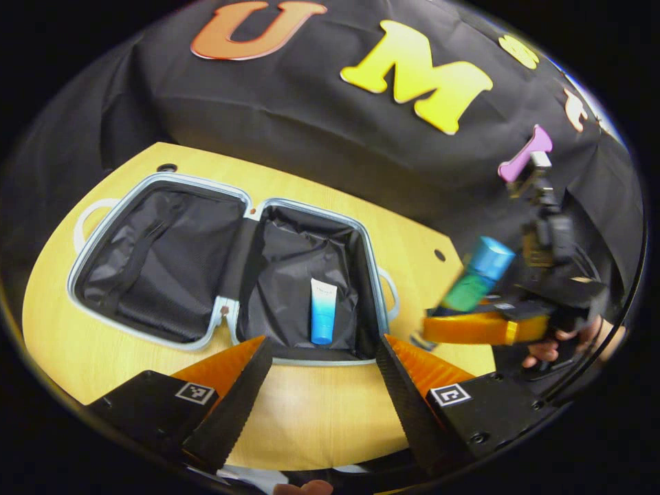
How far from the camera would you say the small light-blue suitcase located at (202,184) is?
12.7 in
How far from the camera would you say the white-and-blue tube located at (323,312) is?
12.4 in
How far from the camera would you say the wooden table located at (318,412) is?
8.8 in
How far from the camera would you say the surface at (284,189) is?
20.9 in
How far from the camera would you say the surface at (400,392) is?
3.3 in
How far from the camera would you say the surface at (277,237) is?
15.6 in
